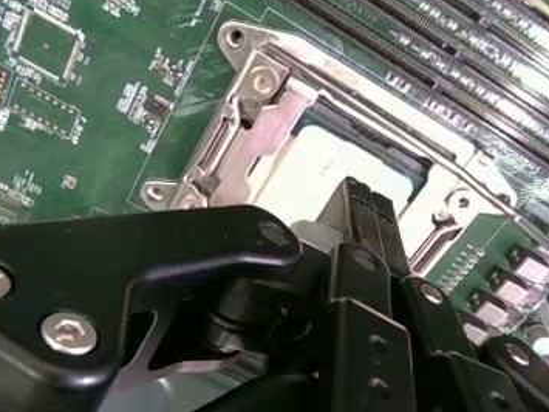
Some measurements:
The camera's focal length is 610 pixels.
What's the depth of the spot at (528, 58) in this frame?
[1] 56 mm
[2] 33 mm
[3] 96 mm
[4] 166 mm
4
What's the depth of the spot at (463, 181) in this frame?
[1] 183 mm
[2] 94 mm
1
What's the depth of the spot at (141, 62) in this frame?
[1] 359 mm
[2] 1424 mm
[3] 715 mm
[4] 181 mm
4
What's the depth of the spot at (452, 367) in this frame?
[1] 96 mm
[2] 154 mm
1
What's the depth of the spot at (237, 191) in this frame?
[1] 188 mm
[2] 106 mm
1
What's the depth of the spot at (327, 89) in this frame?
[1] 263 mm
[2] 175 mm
2
